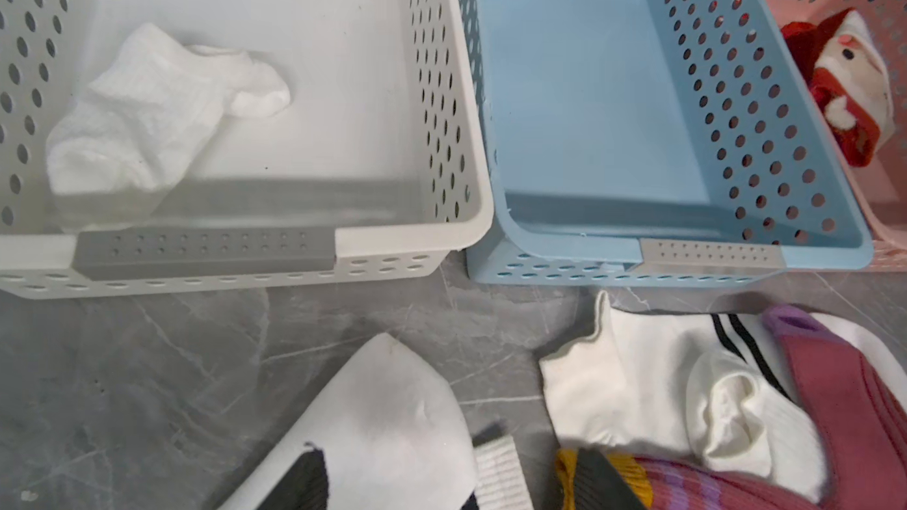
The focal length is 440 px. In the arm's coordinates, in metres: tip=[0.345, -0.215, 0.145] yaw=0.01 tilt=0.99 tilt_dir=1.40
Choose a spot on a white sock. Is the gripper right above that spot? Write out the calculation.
White sock: pixel (386, 427)
Going straight down, the gripper lands at: (389, 474)
Gap right in the picture ≈ -0.003 m
Gap up in the picture ≈ 0.018 m
Picture right, in the arm's axes = (cos(yaw), sin(yaw)) = (cos(0.01), sin(0.01)) = (1.000, 0.010)
Picture up, in the arm's axes = (-sin(yaw), cos(yaw)) = (-0.010, 1.000)
Move = gap right * picture right + gap up * picture up = -0.003 * (1.000, 0.010) + 0.018 * (-0.010, 1.000) = (-0.003, 0.018) m
Goal = tip + move = (0.345, -0.215) + (-0.003, 0.018) = (0.342, -0.197) m
Length of the move = sqrt((-0.003)^2 + 0.018^2) = 0.018 m
Lined up (within 0.02 m)? 0.018 < 0.02, so yes
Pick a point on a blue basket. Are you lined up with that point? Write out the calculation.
Blue basket: pixel (664, 164)
Going straight down, the gripper lands at: (389, 474)
Gap right in the picture ≈ 0.194 m
Gap up in the picture ≈ 0.193 m
Picture right, in the arm's axes = (cos(yaw), sin(yaw)) = (cos(0.01), sin(0.01)) = (1.000, 0.010)
Picture up, in the arm's axes = (-sin(yaw), cos(yaw)) = (-0.010, 1.000)
Move = gap right * picture right + gap up * picture up = 0.194 * (1.000, 0.010) + 0.193 * (-0.010, 1.000) = (0.192, 0.195) m
Goal = tip + move = (0.345, -0.215) + (0.192, 0.195) = (0.537, -0.020) m
Length of the move = sqrt(0.192^2 + 0.195^2) = 0.274 m
Lined up (within 0.02 m)? 0.274 >= 0.02, so no
